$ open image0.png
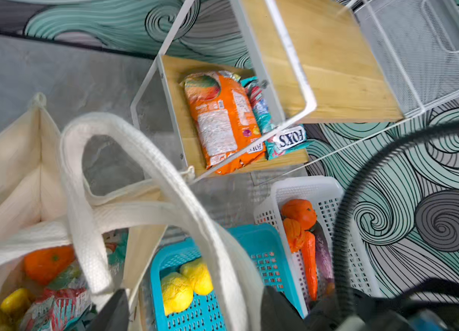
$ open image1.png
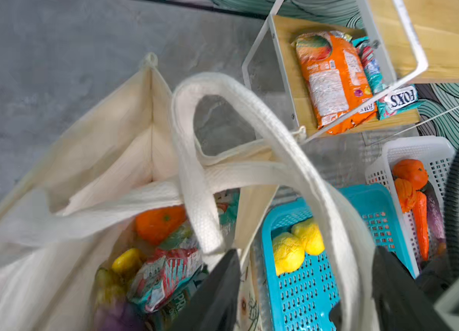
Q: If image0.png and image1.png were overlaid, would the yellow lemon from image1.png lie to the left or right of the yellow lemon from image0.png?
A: right
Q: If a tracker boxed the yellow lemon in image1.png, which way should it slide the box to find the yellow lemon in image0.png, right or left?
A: left
